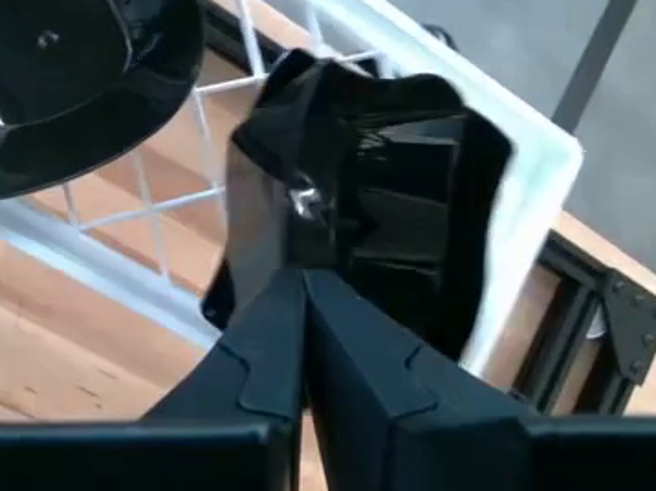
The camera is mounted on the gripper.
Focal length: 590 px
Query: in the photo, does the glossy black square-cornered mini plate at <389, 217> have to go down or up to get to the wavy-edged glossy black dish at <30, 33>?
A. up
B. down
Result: A. up
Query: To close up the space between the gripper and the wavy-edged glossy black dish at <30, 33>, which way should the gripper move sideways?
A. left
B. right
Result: A. left
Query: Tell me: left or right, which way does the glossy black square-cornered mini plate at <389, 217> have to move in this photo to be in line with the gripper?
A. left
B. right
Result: A. left
